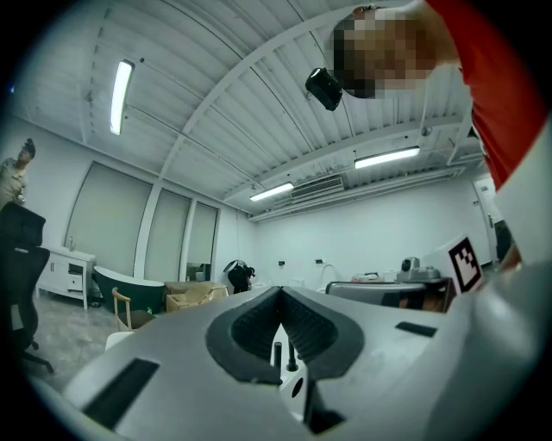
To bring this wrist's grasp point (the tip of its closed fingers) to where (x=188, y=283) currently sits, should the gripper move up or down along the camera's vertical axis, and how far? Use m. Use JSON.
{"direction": "down", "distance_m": 1.173}

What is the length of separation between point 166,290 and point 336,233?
3.797 m

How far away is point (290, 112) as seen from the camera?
4.759 ft

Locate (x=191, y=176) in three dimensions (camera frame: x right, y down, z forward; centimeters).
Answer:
(-202.1, -104.6, 264.1)

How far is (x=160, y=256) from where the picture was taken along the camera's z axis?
2.210 m

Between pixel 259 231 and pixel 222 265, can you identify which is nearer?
pixel 222 265

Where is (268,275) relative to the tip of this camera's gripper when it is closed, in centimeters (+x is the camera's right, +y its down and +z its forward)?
(-28.1, 166.5, 378.9)

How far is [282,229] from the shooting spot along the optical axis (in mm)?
4043

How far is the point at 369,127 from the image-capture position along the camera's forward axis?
150.8cm

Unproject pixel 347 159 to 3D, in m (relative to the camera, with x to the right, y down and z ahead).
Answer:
(1.371, -1.201, 2.248)

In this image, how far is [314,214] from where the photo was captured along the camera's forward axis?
3.595 meters

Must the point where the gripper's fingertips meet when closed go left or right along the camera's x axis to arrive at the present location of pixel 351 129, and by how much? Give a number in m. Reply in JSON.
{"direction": "right", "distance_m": 1.144}

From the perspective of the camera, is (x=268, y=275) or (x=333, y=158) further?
(x=268, y=275)

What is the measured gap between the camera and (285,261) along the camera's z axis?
12.141 ft

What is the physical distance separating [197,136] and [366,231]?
3.928m

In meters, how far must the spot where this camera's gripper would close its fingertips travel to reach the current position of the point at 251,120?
2.104

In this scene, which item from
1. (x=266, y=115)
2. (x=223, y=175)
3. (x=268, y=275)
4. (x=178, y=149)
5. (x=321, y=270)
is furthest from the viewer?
(x=268, y=275)

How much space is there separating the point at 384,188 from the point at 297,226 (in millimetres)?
2465

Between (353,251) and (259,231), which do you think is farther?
(259,231)

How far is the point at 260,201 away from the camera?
391.9cm

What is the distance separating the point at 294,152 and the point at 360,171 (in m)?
1.629

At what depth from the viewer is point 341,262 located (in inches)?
113.00

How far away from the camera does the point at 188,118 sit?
137.3 cm

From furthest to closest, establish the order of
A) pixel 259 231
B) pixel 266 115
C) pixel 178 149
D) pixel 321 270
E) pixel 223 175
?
1. pixel 259 231
2. pixel 321 270
3. pixel 223 175
4. pixel 178 149
5. pixel 266 115

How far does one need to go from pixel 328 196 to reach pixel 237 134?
231.5cm

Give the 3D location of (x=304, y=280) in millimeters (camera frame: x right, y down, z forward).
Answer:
(699, 1575, 3207)

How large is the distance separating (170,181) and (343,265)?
463.8 cm
